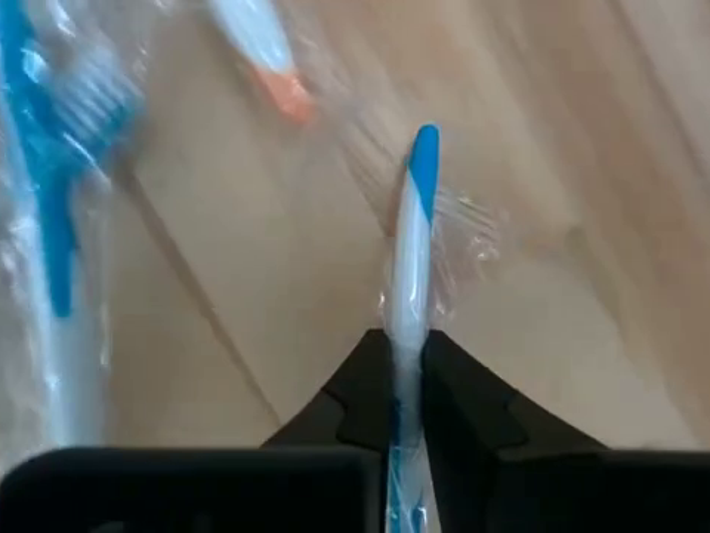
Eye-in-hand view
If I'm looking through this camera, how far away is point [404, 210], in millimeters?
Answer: Approximately 112 millimeters.
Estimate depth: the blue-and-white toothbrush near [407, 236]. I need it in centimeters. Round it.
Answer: Approximately 11 centimeters.
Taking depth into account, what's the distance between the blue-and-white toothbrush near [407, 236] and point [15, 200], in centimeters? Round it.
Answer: Approximately 8 centimeters.
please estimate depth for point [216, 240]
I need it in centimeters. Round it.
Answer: Approximately 11 centimeters.
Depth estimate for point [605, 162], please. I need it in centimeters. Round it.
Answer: Approximately 12 centimeters.
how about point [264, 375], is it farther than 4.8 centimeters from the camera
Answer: Yes.
